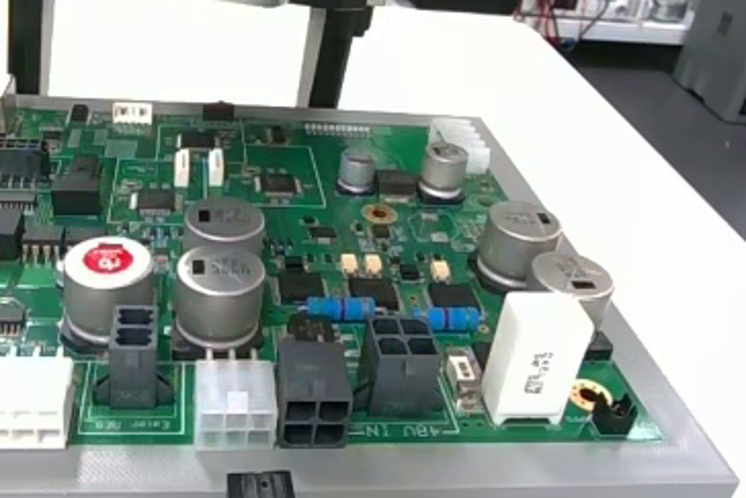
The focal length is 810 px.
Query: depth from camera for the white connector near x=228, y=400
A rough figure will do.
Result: 15 cm.
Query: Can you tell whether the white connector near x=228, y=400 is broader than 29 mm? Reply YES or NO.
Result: NO.
